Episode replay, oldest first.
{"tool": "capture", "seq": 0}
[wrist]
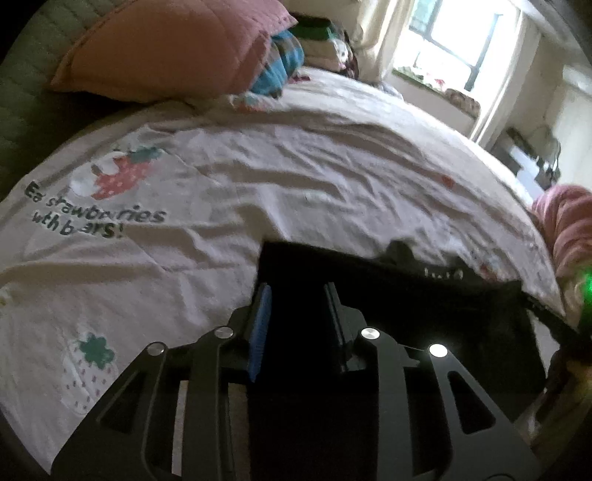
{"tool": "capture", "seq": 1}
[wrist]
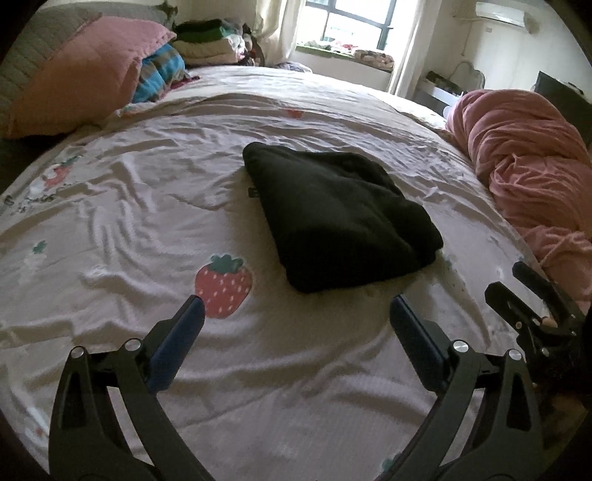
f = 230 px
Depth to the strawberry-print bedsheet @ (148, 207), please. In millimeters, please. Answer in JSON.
{"value_mm": 264}
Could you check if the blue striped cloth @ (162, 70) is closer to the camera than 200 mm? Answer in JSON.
{"value": false}
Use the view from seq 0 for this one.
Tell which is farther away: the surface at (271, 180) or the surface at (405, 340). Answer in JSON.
{"value": "surface at (271, 180)"}
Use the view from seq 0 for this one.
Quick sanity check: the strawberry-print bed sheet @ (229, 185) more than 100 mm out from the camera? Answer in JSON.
{"value": true}
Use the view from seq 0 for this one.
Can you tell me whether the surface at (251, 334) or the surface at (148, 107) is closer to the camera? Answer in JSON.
{"value": "surface at (251, 334)"}
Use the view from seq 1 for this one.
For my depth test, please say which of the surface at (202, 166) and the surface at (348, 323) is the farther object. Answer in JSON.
{"value": "surface at (202, 166)"}
